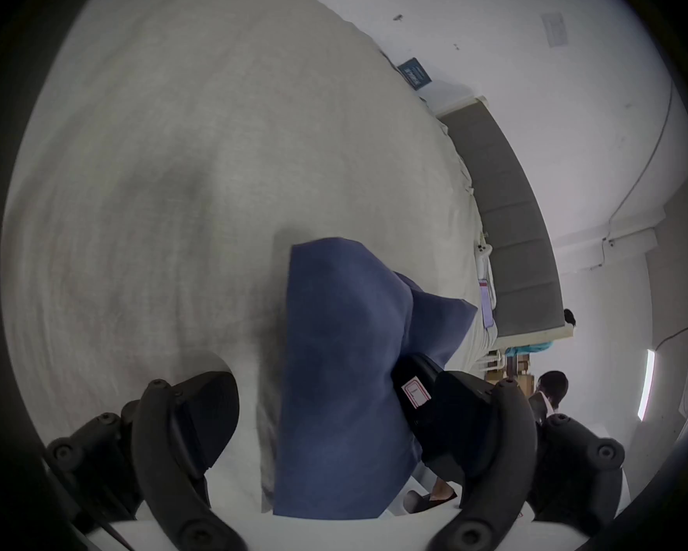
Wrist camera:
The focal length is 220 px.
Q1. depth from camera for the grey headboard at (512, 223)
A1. about 26.3 in

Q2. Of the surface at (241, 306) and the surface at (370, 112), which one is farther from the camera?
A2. the surface at (370, 112)

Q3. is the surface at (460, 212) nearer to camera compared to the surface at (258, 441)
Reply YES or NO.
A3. NO

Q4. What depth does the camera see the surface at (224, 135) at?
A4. about 4.0 in

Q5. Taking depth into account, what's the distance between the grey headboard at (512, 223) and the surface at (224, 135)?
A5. about 36.1 in

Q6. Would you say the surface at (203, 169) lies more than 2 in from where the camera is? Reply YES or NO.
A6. YES

